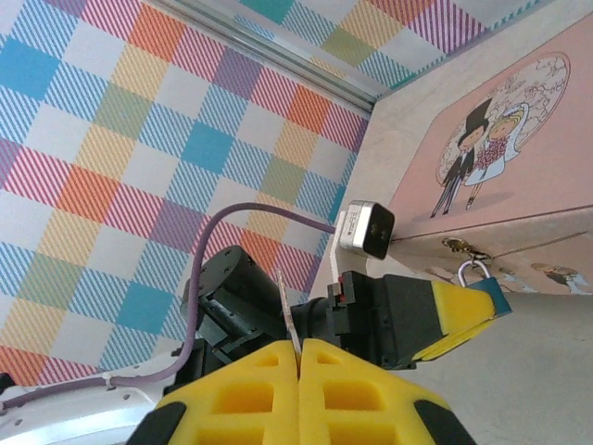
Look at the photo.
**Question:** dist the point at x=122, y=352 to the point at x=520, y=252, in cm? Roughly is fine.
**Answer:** 71

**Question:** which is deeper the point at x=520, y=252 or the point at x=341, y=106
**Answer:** point at x=341, y=106

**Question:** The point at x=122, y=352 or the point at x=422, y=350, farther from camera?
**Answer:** point at x=122, y=352

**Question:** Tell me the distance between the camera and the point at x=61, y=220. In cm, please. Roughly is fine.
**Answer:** 68

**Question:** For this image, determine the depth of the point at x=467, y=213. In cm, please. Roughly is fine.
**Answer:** 24

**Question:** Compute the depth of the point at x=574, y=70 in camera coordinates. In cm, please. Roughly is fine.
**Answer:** 22

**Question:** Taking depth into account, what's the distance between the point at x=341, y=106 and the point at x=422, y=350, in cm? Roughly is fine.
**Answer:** 72

